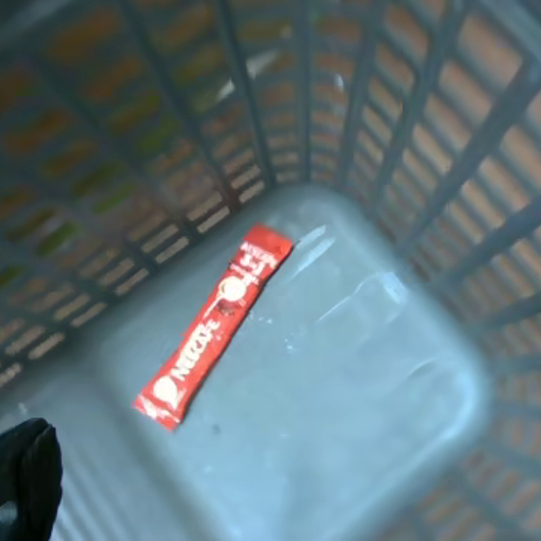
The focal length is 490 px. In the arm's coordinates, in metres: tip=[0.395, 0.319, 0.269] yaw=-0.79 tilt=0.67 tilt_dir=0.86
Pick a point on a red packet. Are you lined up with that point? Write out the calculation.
Red packet: pixel (164, 397)
Where the gripper would land, going straight down: (325, 396)
Offset right in the picture ≈ -0.113 m
Offset up in the picture ≈ -0.002 m
Picture right, in the arm's axes = (cos(yaw), sin(yaw)) = (cos(-0.79), sin(-0.79)) = (0.704, -0.710)
Picture up, in the arm's axes = (-sin(yaw), cos(yaw)) = (0.710, 0.704)
Move = offset right · picture right + offset up · picture up = -0.113 · (0.704, -0.710) + (-0.002) · (0.710, 0.704) = (-0.081, 0.079) m
New position = tip + move = (0.395, 0.319) + (-0.081, 0.079) = (0.314, 0.398) m
Distance to move = √((-0.081)² + 0.079²) = 0.113 m
Lined up (within 0.02 m)? 0.113 ≥ 0.02, so no
